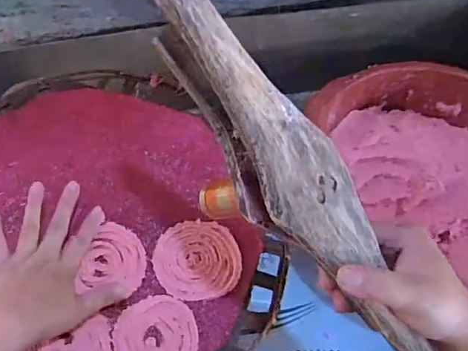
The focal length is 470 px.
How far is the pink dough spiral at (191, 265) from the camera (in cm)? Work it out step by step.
Opposite edges: (151, 260), (242, 260)
Real size ~ 9.1 cm
Size in the image = 242 - 151 = 91 px
Depth = focal length * real size / size in the image = 470 * 9.1 / 91 = 47.0 cm
